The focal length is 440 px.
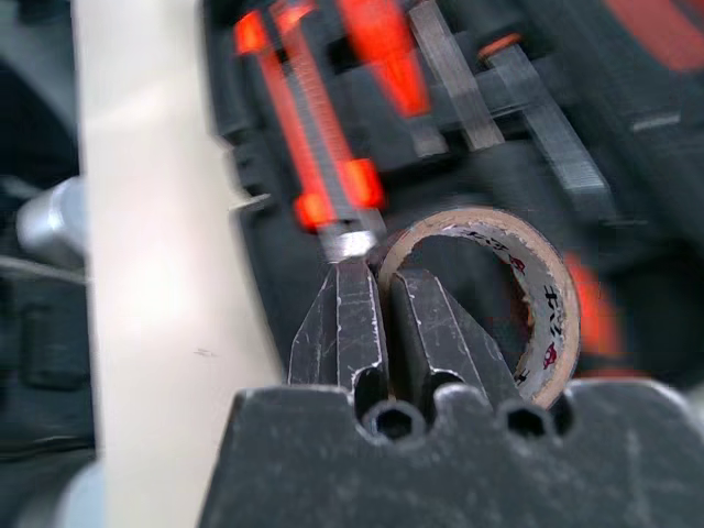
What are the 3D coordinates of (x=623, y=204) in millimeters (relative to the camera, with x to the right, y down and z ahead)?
(94, -19, 148)

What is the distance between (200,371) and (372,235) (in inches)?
3.51

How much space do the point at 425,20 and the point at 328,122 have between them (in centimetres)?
6.5

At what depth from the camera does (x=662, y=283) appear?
0.140 m

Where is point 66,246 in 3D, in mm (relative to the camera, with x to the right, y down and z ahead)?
(-240, -9, 362)

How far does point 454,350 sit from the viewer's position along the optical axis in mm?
66

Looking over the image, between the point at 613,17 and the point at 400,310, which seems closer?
the point at 400,310

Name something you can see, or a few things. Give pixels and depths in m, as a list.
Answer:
- tape roll [531, 296]: 0.111 m

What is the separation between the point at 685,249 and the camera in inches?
5.45

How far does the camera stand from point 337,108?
0.569 ft

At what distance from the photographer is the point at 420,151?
16.6 centimetres

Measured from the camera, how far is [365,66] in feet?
0.592

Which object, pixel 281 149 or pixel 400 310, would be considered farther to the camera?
pixel 281 149

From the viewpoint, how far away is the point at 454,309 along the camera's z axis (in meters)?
0.075

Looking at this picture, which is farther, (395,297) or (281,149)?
(281,149)

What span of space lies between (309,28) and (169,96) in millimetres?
88

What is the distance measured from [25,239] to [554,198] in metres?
0.422

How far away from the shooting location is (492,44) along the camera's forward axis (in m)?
0.174
